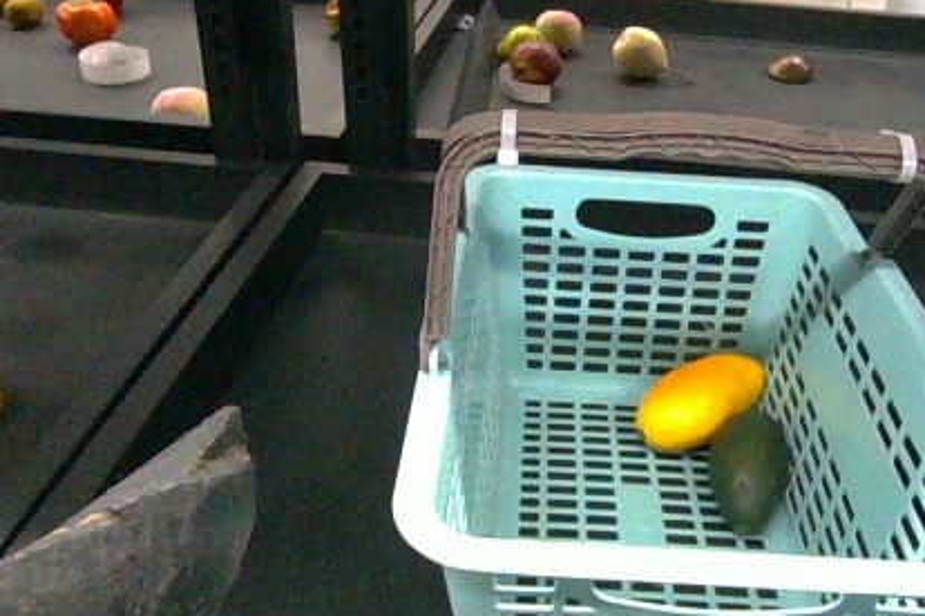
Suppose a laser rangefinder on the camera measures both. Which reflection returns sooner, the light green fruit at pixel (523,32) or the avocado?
the avocado
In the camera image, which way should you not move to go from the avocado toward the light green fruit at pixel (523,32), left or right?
right
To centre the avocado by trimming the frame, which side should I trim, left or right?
left
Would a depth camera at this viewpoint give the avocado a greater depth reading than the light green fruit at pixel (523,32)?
no
